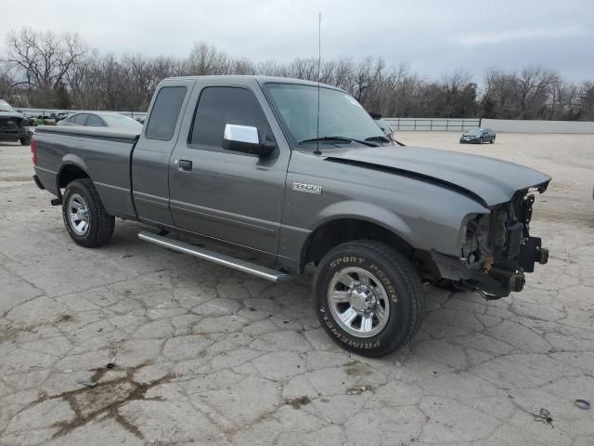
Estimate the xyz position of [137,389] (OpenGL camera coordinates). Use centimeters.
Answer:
(-99, -104, -311)

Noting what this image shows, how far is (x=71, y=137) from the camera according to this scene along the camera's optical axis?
591 cm

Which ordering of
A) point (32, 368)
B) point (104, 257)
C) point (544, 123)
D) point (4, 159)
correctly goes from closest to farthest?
point (32, 368) → point (104, 257) → point (4, 159) → point (544, 123)

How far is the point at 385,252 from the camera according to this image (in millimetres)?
3412

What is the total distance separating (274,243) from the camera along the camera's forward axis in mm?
4012

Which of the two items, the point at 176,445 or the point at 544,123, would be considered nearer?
the point at 176,445

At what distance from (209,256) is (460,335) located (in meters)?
2.21

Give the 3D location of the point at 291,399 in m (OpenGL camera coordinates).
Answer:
(-0.03, -1.08, -3.07)

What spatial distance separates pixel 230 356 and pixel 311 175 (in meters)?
1.43

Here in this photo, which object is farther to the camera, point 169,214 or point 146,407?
point 169,214

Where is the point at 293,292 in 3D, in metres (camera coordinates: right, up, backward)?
(-0.03, -0.68, -4.90)

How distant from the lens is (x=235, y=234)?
14.0 feet

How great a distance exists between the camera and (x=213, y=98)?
4.53 m

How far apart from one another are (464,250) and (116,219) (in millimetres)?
6058

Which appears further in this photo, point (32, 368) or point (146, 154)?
point (146, 154)

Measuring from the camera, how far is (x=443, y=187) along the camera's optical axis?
10.6 feet

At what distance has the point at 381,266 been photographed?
3.34m

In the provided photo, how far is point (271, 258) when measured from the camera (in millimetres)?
4137

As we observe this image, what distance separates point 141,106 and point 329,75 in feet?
87.7

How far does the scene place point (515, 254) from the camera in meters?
3.61

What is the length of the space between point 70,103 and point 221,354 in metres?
65.9

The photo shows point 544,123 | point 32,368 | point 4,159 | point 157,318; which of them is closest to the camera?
point 32,368

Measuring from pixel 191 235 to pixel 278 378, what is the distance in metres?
1.96
